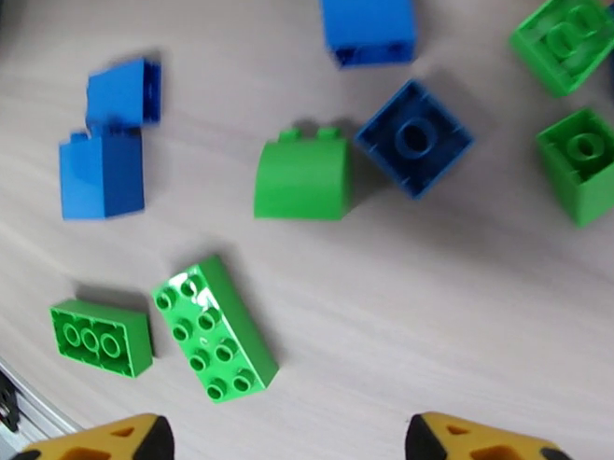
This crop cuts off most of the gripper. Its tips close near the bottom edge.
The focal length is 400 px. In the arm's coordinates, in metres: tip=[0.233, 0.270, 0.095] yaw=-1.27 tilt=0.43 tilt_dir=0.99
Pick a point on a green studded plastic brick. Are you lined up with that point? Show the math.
Green studded plastic brick: at (203, 312)
Going straight down, the gripper lands at: (354, 326)
Error right in the picture ≈ -0.062 m
Error up in the picture ≈ 0.007 m
Picture right, in the arm's axes = (cos(yaw), sin(yaw)) = (cos(-1.27), sin(-1.27)) = (0.296, -0.955)
Picture up, in the arm's axes = (-sin(yaw), cos(yaw)) = (0.955, 0.296)
Move = error right * picture right + error up * picture up = -0.062 * (0.296, -0.955) + 0.007 * (0.955, 0.296) = (-0.012, 0.061) m
New position = tip + move = (0.233, 0.270) + (-0.012, 0.061) = (0.221, 0.331) m
Distance to move = sqrt((-0.012)^2 + 0.061^2) = 0.062 m
Lined up (within 0.02 m)? 0.062 >= 0.02, so no
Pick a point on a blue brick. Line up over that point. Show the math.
Blue brick: at (413, 138)
Going straight down, the gripper lands at: (354, 326)
Error right in the picture ≈ 0.023 m
Error up in the picture ≈ 0.078 m
Picture right, in the arm's axes = (cos(yaw), sin(yaw)) = (cos(-1.27), sin(-1.27)) = (0.296, -0.955)
Picture up, in the arm's axes = (-sin(yaw), cos(yaw)) = (0.955, 0.296)
Move = error right * picture right + error up * picture up = 0.023 * (0.296, -0.955) + 0.078 * (0.955, 0.296) = (0.081, 0.001) m
New position = tip + move = (0.233, 0.270) + (0.081, 0.001) = (0.314, 0.271) m
Distance to move = sqrt(0.081^2 + 0.001^2) = 0.081 m
Lined up already (within 0.02 m)? 0.081 >= 0.02, so no
